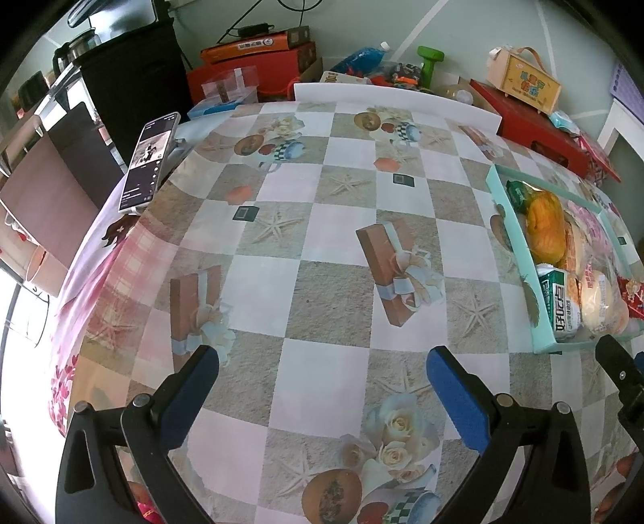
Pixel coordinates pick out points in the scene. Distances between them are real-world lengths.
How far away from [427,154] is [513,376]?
27.8cm

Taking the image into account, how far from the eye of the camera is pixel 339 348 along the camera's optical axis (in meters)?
0.171

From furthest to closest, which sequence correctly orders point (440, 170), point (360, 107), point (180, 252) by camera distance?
point (360, 107) > point (440, 170) > point (180, 252)

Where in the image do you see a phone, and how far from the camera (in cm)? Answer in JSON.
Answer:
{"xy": [150, 161], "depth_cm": 25.6}

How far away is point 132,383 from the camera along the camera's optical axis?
0.477 feet

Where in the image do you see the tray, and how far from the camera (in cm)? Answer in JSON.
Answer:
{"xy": [519, 258], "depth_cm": 19.0}

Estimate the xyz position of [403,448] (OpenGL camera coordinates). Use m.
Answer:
(0.057, -0.116, -0.133)

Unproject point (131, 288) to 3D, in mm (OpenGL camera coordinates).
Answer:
(-167, -10, -171)

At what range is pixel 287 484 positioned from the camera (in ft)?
0.404

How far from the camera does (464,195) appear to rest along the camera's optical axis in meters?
0.243

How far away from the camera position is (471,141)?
0.293 meters

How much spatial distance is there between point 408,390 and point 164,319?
0.202 metres

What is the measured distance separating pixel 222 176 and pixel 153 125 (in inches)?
7.29

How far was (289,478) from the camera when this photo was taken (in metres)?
0.126

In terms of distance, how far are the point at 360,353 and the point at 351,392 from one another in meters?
0.028

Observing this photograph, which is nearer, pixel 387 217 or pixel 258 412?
pixel 258 412

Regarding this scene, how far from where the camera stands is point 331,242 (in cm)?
21.4

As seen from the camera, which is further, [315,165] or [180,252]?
[315,165]

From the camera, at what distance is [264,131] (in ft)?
1.025
